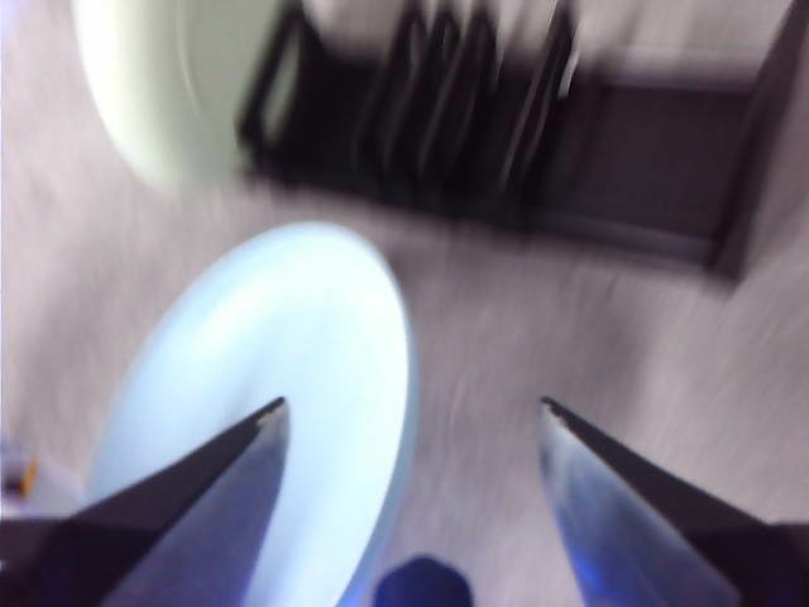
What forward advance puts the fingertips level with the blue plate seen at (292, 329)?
7.9 inches
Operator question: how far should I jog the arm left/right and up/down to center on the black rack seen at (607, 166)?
Right: 4.6 inches, up: 0.9 inches
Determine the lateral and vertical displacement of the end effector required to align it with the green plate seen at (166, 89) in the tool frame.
Left: 5.4 inches, up: 2.7 inches
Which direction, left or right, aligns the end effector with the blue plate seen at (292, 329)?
Left
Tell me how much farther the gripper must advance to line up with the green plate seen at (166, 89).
8.9 inches
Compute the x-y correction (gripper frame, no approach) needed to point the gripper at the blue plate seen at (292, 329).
Left: 2.9 inches, down: 2.7 inches
